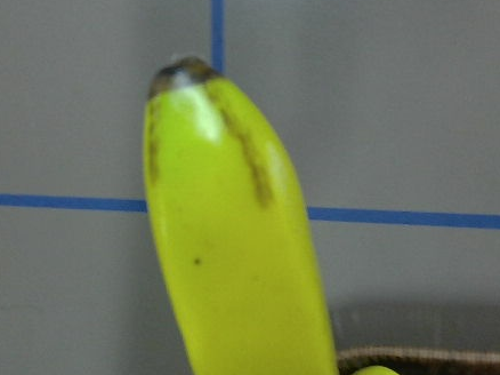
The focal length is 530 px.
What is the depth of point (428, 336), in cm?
39.4
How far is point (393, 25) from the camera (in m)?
0.39
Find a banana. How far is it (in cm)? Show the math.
Location: (227, 216)
Opposite edges: (162, 270), (311, 238)
Span in pixels = sqrt((311 - 162)^2 + (270 - 238)^2) = 152 px
Real span ≈ 3.5 cm
Distance = focal length * real span / span in pixels = 530 * 3.5 / 152 = 12.2 cm
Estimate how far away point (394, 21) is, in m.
0.39
